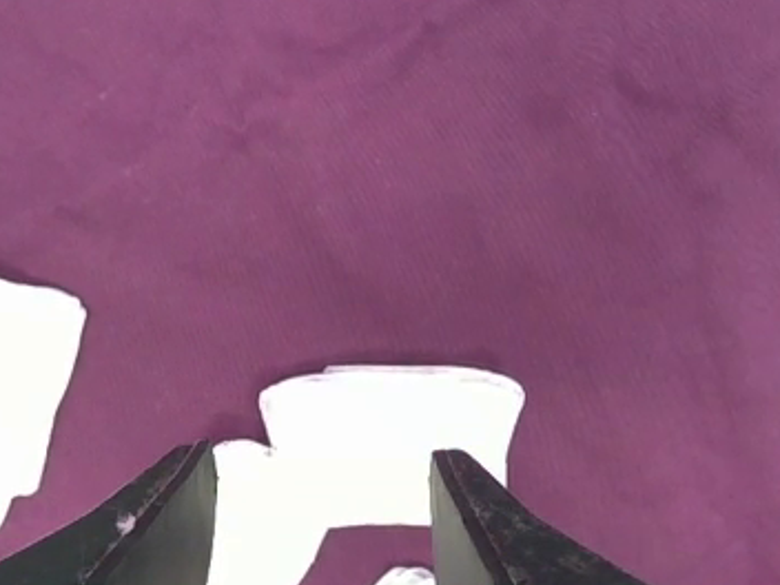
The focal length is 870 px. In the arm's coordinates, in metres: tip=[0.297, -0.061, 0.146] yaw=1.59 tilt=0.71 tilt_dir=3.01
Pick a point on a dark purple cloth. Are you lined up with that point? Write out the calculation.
Dark purple cloth: at (661, 122)
Where the gripper would land, going straight down: (283, 343)
Error right in the picture ≈ 0.122 m
Error up in the picture ≈ 0.069 m
Picture right, in the arm's axes = (cos(yaw), sin(yaw)) = (cos(1.59), sin(1.59)) = (-0.019, 1.000)
Picture up, in the arm's axes = (-sin(yaw), cos(yaw)) = (-1.000, -0.019)
Move = error right × picture right + error up × picture up = 0.122 × (-0.019, 1.000) + 0.069 × (-1.000, -0.019) = (-0.071, 0.121) m
Goal = tip + move = (0.297, -0.061) + (-0.071, 0.121) = (0.226, 0.060) m
Distance to move = √((-0.071)² + 0.121²) = 0.140 m
Lined up (within 0.02 m)? 0.140 ≥ 0.02, so no
